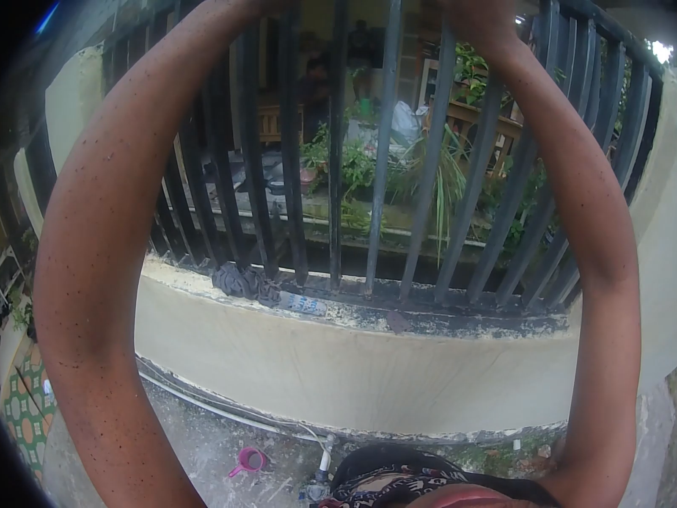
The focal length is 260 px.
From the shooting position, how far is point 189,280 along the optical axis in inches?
20.86

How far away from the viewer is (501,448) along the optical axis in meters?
0.96

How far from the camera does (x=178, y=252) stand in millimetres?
540

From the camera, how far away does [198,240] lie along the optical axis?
51.2 centimetres

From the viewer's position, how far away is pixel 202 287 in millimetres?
519

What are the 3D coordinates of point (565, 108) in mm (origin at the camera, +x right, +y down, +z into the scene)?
(194, -133, 135)

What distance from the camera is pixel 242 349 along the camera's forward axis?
610 mm

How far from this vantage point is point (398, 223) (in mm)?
1535

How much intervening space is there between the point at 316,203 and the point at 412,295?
4.291 feet

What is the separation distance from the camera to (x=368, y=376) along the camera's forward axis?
554mm

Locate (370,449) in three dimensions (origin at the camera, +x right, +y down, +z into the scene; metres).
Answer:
(0.061, 0.462, 0.487)

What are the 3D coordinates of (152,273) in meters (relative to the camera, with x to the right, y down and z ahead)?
(-0.469, 0.045, 0.531)

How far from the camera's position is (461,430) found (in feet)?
2.87
